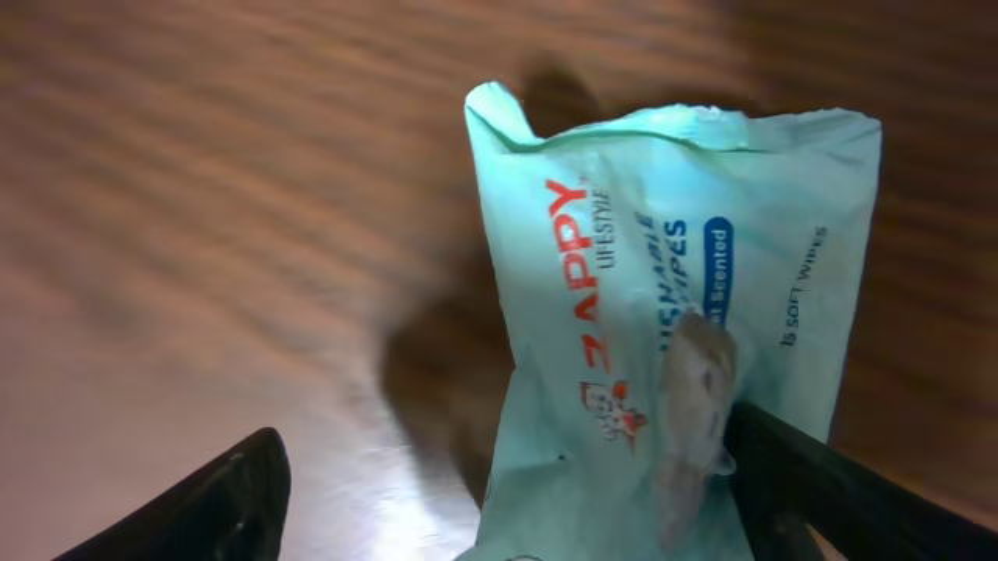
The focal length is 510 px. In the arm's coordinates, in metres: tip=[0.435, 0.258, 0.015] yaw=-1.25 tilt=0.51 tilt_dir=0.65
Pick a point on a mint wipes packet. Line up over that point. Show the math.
Mint wipes packet: at (671, 296)
Where the gripper would land: (500, 452)
Error right in the image ≈ 0.033 m
Error up in the image ≈ 0.032 m
Image right, in the arm's axes = (cos(yaw), sin(yaw)) = (cos(-1.25), sin(-1.25)) = (0.315, -0.949)
Image up, in the arm's axes = (-sin(yaw), cos(yaw)) = (0.949, 0.315)
Move = error right × image right + error up × image up = 0.033 × (0.315, -0.949) + 0.032 × (0.949, 0.315) = (0.041, -0.021) m
Goal = tip + move = (0.435, 0.258) + (0.041, -0.021) = (0.476, 0.237) m
Length of the move = √(0.041² + (-0.021)²) = 0.046 m
Lined up already (within 0.02 m)? 0.046 ≥ 0.02, so no
